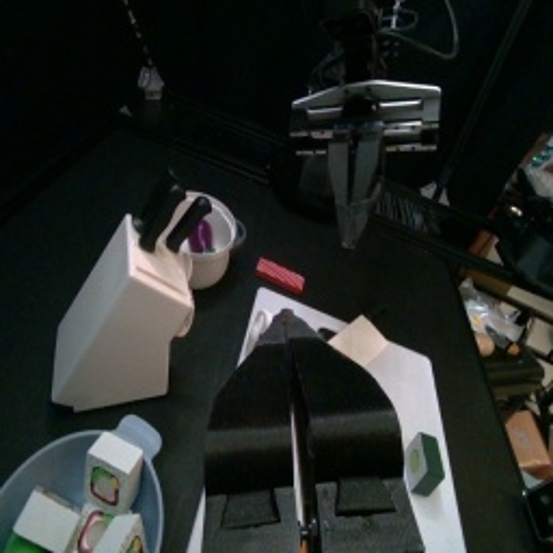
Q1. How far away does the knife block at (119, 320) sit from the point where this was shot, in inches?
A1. 10.9

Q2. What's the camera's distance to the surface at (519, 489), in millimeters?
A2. 391

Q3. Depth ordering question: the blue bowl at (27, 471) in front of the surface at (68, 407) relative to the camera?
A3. yes

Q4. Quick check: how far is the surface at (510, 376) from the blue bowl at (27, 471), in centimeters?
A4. 90.0

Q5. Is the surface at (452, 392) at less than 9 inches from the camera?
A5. no

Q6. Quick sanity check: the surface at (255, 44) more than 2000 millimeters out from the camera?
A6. no

